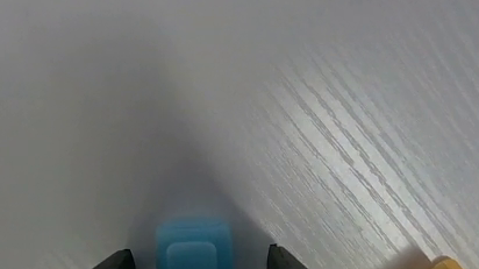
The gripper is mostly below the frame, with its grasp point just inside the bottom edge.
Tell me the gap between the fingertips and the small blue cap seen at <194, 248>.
1.7 cm

